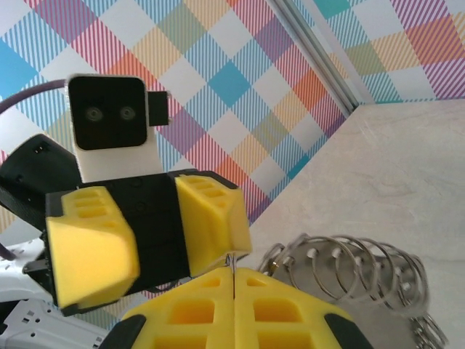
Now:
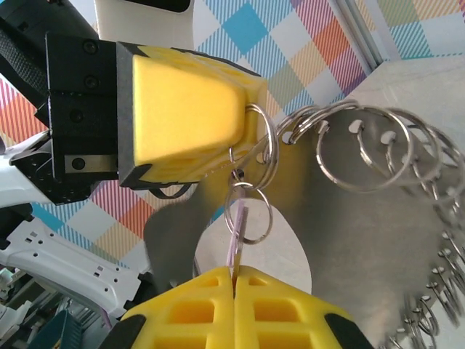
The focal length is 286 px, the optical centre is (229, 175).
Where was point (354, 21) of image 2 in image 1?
[329, 71]
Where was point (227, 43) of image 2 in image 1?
[213, 98]
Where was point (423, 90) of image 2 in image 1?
[398, 134]
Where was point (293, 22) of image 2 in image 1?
[273, 75]
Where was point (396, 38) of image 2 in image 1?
[368, 85]
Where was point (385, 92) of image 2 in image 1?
[364, 135]
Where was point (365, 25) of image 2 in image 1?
[338, 73]
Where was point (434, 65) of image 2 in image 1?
[404, 110]
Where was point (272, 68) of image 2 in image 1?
[257, 117]
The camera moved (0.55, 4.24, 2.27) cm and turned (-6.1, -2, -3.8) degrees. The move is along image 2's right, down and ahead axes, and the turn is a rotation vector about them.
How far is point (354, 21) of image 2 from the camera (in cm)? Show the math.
Same point in image 1: (329, 71)
Lens distortion: small
With the camera's turn undone = (329, 71) rotated by (6.1, 2, 3.8) degrees = (353, 41)
Disparity in y = 41 - 21 = 20 px
Pixels from centre = 41 - 175 = -134 px
Depth = (focal length × move down - pixels from centre × move ahead) / disparity = (286 × 4.24 - (-134) × 2.27) / 20 = (1212.64 - (-304.18)) / 20 = 1516.82 / 20 = 75.8 cm
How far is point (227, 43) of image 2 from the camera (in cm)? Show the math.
Same point in image 1: (213, 98)
Lens distortion: small
With the camera's turn undone = (213, 98) rotated by (6.1, 2, 3.8) degrees = (229, 64)
Disparity in y = 64 - 43 = 21 px
Pixels from centre = 64 - 175 = -111 px
Depth = (focal length × move down - pixels from centre × move ahead) / disparity = (286 × 4.24 - (-111) × 2.27) / 21 = (1212.64 - (-251.97)) / 21 = 1464.61 / 21 = 69.7 cm
